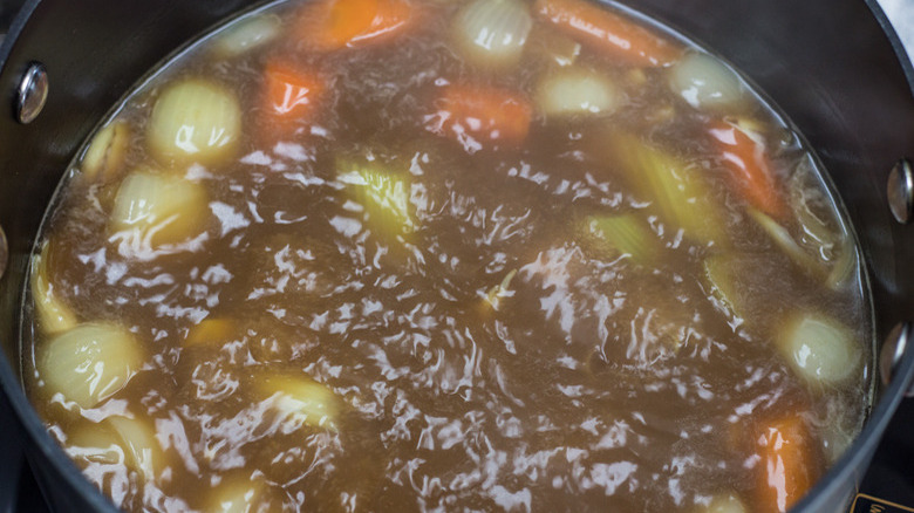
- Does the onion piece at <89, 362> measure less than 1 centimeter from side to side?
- no
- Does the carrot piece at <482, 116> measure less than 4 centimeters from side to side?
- yes
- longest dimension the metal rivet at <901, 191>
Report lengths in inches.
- about 0.7 inches
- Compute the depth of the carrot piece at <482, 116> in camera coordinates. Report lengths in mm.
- about 494 millimeters
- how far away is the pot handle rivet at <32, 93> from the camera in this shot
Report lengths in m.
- about 0.450 meters
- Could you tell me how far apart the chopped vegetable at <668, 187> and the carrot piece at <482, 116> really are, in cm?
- about 6.1 centimeters
